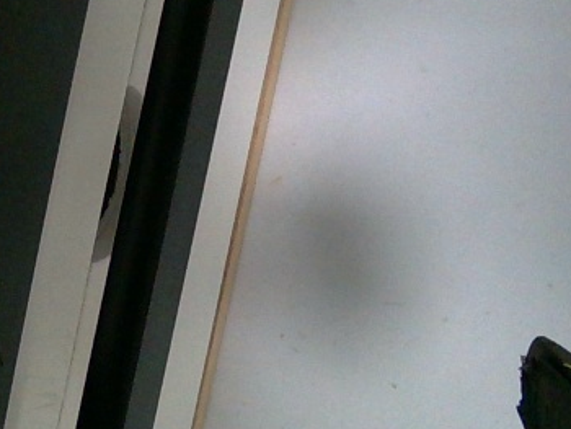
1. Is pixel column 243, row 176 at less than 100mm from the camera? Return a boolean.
False
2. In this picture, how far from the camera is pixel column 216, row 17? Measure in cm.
Close to 10.9cm.
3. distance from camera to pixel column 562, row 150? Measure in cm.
Depth: 22.7cm.
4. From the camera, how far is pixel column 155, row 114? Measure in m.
The depth is 0.110m.
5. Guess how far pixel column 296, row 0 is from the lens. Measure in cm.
I'd estimate 24.8cm.
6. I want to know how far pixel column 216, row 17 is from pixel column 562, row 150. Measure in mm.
Around 156mm, point to point.
